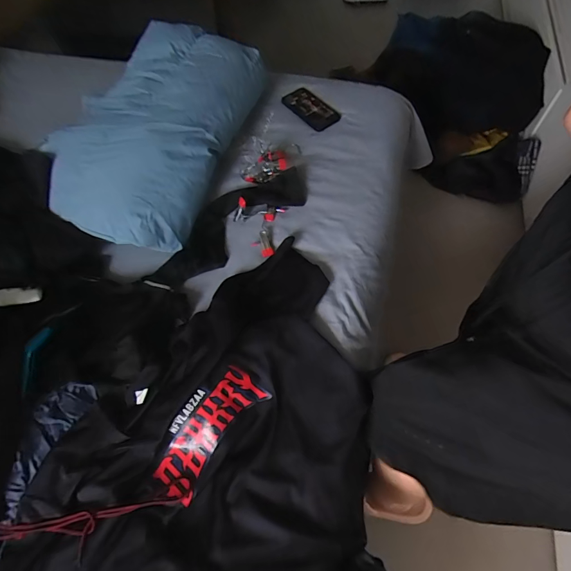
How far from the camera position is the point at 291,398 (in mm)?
595

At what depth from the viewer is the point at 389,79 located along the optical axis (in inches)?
64.13

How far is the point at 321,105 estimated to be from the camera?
3.208 feet

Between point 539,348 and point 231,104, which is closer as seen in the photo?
point 539,348

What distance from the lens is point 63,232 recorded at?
2.320 ft

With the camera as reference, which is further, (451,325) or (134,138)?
(451,325)

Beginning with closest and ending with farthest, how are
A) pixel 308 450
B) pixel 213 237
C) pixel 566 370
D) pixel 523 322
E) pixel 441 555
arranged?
pixel 566 370 → pixel 523 322 → pixel 308 450 → pixel 213 237 → pixel 441 555

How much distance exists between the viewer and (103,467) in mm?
543

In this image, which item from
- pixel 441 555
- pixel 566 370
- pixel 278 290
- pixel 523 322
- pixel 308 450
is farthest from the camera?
pixel 441 555

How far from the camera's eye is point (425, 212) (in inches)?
51.78

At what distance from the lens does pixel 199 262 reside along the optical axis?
2.416 feet

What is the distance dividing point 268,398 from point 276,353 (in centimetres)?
7.5

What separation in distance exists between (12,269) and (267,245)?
0.47 meters

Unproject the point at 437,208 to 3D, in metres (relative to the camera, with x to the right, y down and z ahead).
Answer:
(0.554, -0.282, 1.326)

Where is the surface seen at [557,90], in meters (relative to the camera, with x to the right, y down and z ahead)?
(0.926, -0.661, 1.238)

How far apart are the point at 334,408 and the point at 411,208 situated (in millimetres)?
959

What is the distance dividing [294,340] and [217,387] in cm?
15.1

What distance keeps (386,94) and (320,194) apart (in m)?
0.44

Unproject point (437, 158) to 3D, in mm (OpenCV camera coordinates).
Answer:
(571, -477, 1366)

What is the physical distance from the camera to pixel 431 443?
493mm

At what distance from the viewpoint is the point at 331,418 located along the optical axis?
58.5cm

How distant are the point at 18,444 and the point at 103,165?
492 millimetres

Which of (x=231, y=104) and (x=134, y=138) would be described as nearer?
(x=134, y=138)
